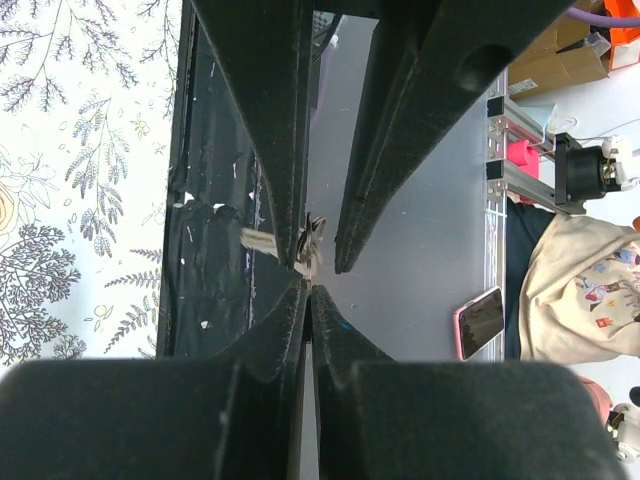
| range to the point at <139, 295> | 27 cm |
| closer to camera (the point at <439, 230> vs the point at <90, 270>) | the point at <90, 270> |
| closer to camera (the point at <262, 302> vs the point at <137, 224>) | the point at <137, 224> |
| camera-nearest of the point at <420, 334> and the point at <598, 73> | the point at <420, 334> |
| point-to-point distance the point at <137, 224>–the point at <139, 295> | 5 cm |
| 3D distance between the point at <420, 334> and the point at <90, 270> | 39 cm |
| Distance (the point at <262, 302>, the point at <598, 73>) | 204 cm |
